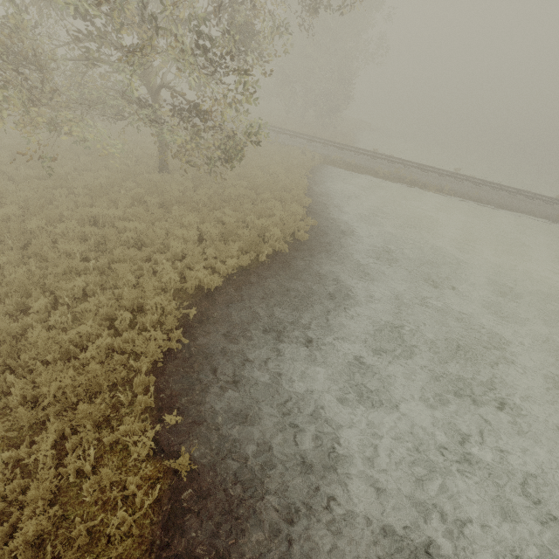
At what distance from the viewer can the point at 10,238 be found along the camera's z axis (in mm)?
7855

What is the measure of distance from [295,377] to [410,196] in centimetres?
1826

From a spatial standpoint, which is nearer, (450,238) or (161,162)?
(161,162)

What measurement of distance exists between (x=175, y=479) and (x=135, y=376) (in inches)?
85.7

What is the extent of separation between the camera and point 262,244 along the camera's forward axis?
386 inches

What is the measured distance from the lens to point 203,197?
11617mm

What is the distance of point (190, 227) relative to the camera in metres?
10.0

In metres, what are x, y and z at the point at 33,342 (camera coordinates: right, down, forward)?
(-4.85, 1.25, 5.51)

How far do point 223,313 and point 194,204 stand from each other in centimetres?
589

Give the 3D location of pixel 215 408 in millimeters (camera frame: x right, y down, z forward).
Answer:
(-1295, 2598, 5637)

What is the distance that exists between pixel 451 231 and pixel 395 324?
1099 centimetres

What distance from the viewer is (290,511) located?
4594 millimetres

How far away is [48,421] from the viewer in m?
4.73

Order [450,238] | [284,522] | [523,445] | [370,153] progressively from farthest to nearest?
[370,153] → [450,238] → [523,445] → [284,522]

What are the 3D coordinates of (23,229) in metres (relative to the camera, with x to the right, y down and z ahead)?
(-7.46, -1.46, 8.13)

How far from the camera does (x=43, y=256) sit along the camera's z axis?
7633 millimetres

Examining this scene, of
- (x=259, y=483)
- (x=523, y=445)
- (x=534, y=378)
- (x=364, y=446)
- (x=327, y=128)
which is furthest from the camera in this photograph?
(x=327, y=128)

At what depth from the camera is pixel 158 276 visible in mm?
8133

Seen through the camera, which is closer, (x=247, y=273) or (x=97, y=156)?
(x=247, y=273)

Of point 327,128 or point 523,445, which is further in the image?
point 327,128

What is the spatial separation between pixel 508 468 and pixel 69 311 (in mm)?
10493

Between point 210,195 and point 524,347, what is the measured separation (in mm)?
13324

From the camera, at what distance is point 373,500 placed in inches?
197
